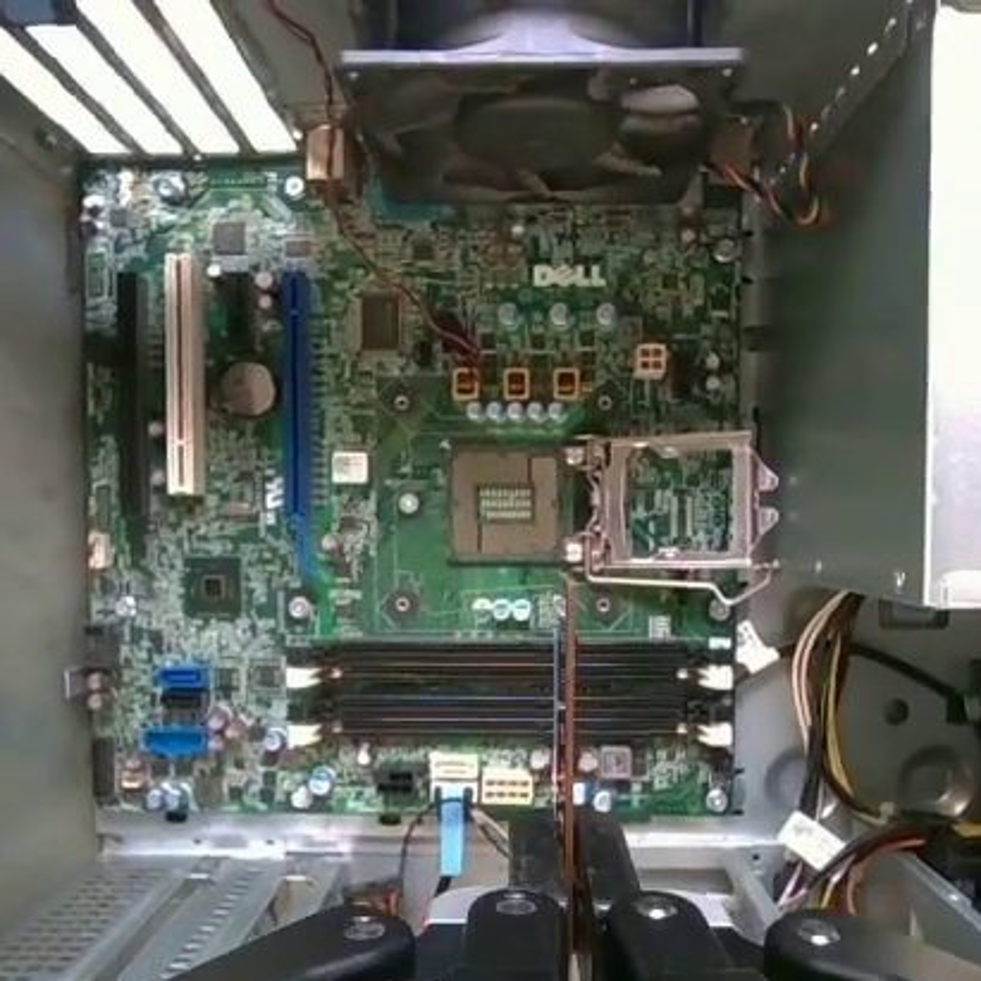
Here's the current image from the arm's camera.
Query: At what distance from the camera does the green motherboard at <378, 507> appear?
Result: 13.8 inches
Query: How wide is the square processor socket at <504, 490> where the fingers would close on it?
Result: 1.6 inches
Query: What's the depth to the square processor socket at <504, 490>?
Result: 13.7 inches
